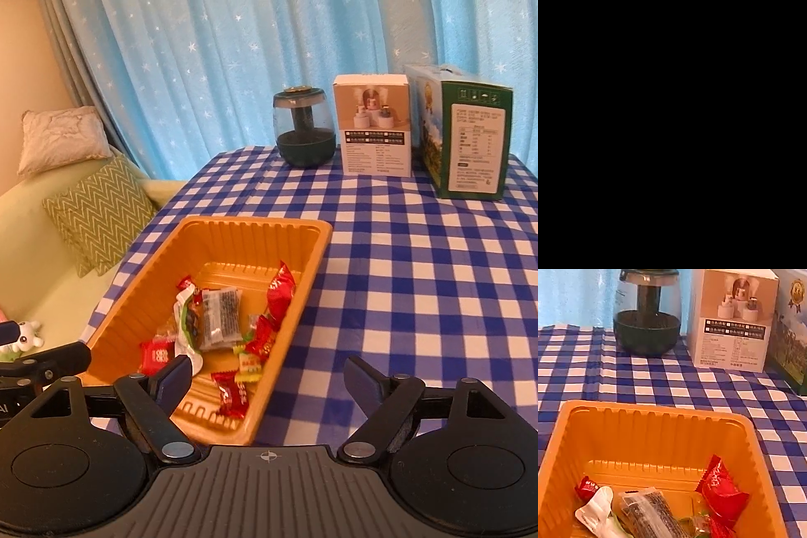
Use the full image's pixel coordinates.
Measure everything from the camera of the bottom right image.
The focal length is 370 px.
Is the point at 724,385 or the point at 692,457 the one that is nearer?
the point at 692,457

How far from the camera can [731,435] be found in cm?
42.0

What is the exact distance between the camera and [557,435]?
0.35 m

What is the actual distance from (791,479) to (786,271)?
0.38 meters

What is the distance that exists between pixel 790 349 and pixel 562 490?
0.48m

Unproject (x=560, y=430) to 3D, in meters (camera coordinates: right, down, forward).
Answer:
(-0.111, 0.026, 0.358)

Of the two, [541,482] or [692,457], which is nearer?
[541,482]

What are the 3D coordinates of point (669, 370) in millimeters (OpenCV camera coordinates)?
(-4, -58, 644)

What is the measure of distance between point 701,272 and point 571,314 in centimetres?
49.6

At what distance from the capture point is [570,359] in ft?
2.11

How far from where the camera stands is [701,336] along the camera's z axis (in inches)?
25.47

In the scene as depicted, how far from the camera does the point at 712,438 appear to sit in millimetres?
422

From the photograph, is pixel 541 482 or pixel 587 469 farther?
pixel 587 469

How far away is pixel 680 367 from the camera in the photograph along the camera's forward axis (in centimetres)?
65.7

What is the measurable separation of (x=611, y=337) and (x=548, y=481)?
49.7cm

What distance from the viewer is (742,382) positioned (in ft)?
2.08

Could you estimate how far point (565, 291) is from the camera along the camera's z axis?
0.95 m
